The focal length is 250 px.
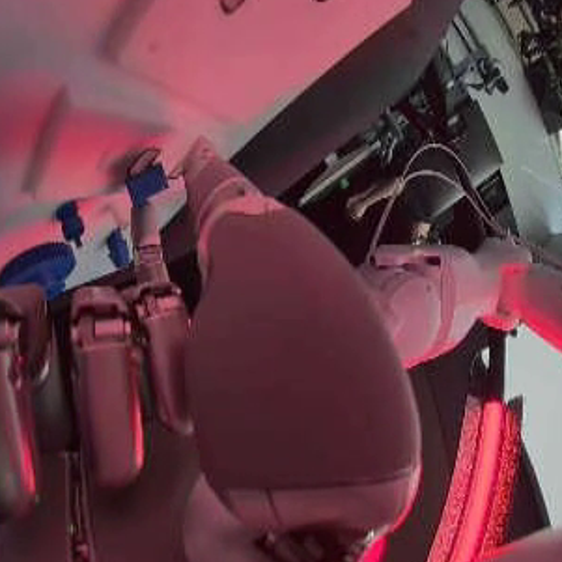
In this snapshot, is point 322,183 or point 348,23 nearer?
point 348,23

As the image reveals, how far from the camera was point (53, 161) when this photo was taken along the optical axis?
6.7cm

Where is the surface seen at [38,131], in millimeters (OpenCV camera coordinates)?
(-84, -44, 54)

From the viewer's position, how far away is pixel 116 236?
179mm

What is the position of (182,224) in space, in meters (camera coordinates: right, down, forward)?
(-0.124, -0.057, 0.300)

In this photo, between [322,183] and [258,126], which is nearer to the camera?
[258,126]

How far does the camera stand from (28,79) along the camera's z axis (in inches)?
1.51

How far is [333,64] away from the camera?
0.17 m

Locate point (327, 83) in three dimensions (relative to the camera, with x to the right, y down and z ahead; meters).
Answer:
(0.049, -0.139, 0.202)

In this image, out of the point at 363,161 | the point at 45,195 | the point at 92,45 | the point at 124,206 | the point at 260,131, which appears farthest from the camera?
the point at 363,161

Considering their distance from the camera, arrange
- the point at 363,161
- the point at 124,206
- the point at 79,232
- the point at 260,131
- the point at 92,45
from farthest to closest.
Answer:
the point at 363,161
the point at 260,131
the point at 124,206
the point at 79,232
the point at 92,45

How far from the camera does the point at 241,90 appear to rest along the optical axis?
124 mm

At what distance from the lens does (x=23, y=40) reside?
0.03 m

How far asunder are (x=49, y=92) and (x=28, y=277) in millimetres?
111

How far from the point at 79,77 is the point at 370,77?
30.0cm

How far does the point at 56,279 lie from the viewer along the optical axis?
0.13m

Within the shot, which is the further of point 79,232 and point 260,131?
point 260,131

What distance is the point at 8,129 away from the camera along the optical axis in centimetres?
4.3

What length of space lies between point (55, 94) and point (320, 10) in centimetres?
12.2

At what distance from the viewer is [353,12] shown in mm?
118

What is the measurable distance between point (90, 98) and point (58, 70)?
0.02 metres

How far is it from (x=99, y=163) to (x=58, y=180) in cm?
2.1
